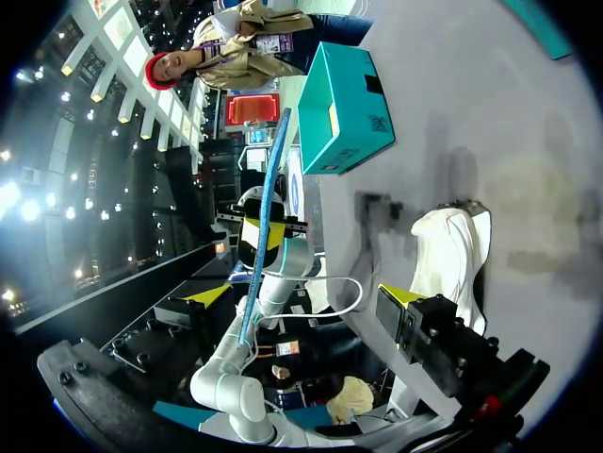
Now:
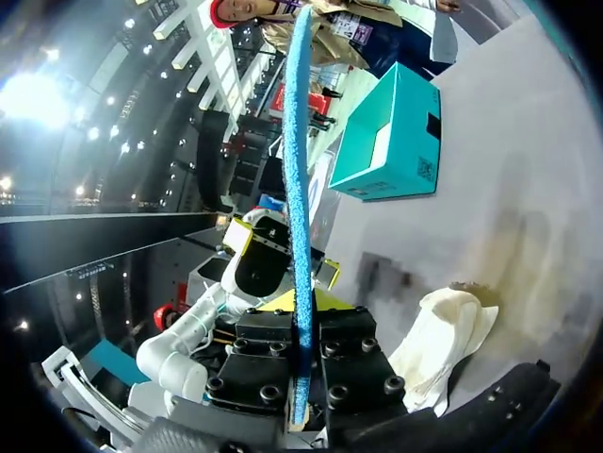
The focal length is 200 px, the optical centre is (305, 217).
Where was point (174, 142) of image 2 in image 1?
[148, 193]
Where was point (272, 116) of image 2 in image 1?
[230, 132]
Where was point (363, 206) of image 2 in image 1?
[340, 178]
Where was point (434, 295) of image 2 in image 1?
[422, 220]
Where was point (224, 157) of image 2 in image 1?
[200, 188]
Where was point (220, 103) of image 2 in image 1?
[177, 139]
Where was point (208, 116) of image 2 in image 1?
[170, 155]
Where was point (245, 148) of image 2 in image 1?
[216, 172]
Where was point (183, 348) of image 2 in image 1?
[231, 368]
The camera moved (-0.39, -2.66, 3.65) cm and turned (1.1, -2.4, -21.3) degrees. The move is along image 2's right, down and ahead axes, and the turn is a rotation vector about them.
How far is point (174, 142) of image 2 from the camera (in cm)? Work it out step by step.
Match in image 1: (148, 193)
Lens distortion: too large to triangulate
Depth ~ 547.1 cm
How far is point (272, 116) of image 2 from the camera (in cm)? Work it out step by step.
Match in image 1: (230, 132)
Lens distortion: too large to triangulate
Depth ~ 718.8 cm
